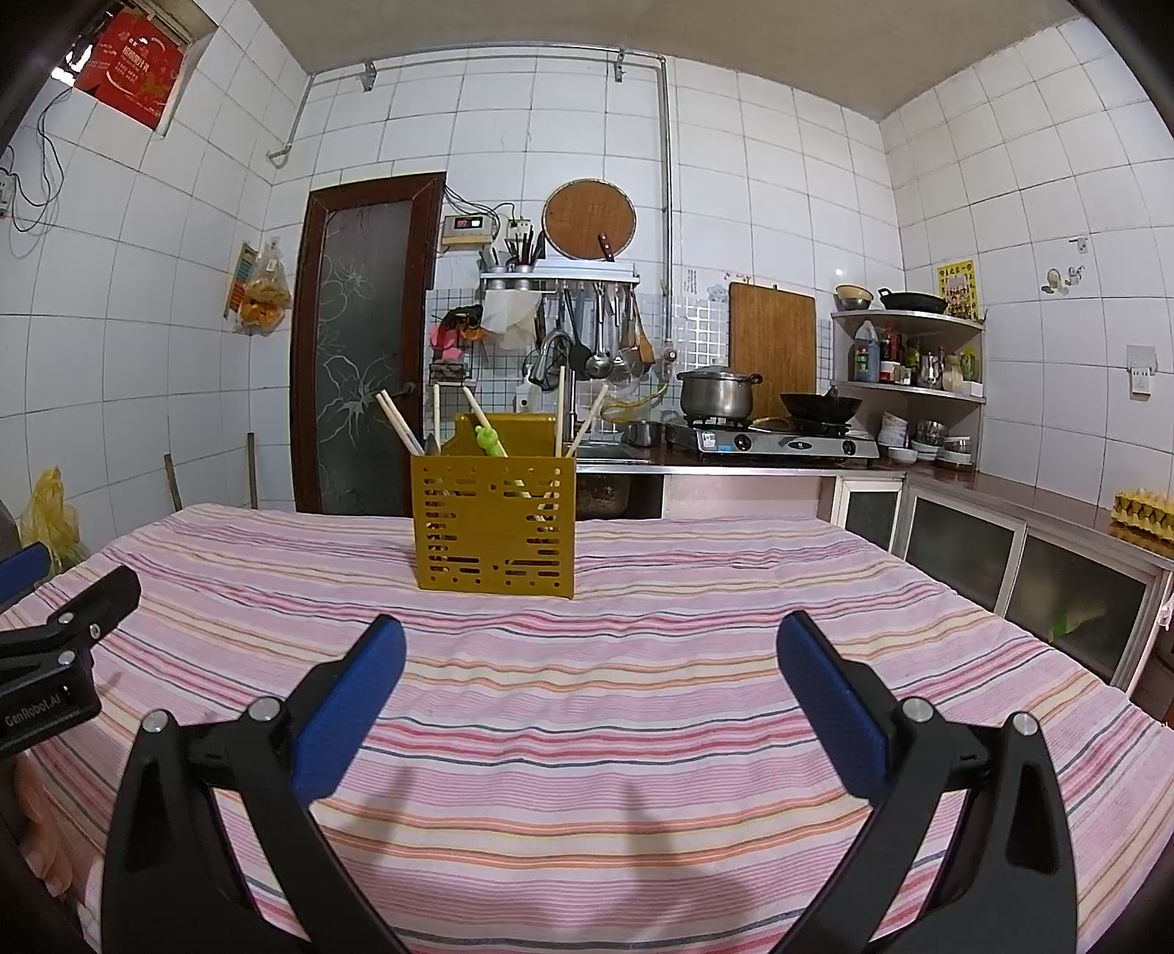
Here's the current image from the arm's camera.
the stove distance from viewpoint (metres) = 1.29
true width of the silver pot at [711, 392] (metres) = 0.23
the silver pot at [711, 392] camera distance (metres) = 1.38
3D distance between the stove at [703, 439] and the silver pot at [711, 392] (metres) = 0.19
